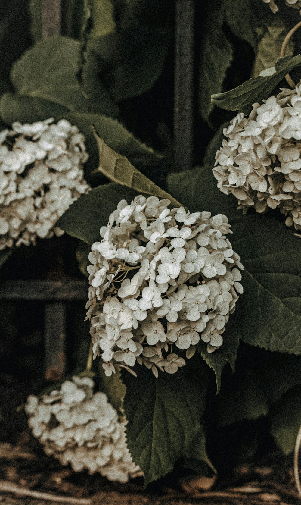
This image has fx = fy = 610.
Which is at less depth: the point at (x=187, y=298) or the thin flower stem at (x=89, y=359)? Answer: the point at (x=187, y=298)
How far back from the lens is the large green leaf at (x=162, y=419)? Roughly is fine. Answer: 587 millimeters
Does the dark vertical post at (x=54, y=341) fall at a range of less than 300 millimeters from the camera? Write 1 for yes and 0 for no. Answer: 0
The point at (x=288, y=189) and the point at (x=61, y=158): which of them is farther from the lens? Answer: the point at (x=61, y=158)
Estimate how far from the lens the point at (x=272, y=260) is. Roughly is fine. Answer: 596 millimeters
